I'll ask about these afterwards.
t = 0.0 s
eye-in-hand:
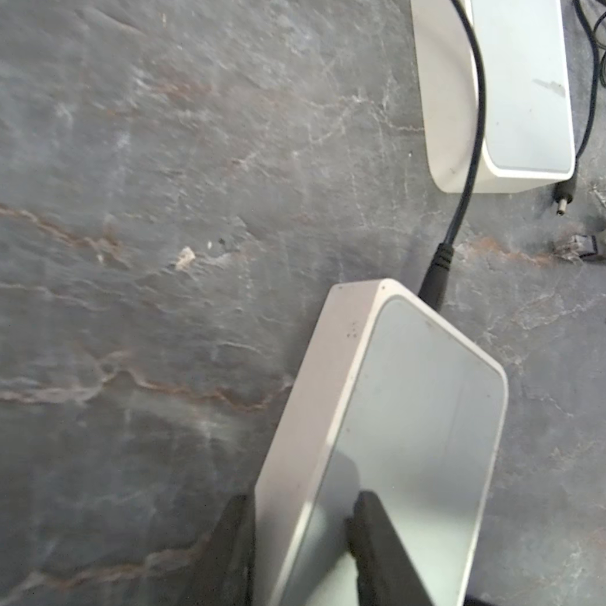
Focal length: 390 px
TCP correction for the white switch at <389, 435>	0.026 meters to the right and 0.010 meters up
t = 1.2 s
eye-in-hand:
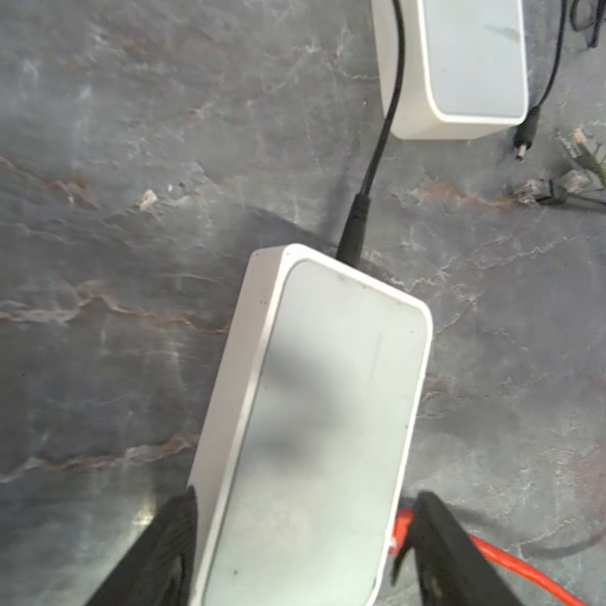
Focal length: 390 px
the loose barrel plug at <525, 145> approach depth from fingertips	0.156 meters
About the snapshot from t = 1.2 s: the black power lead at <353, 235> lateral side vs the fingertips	Right
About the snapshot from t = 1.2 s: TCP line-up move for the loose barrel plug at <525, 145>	0.124 meters to the right and 0.060 meters up
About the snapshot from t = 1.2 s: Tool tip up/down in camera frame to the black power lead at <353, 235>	Up
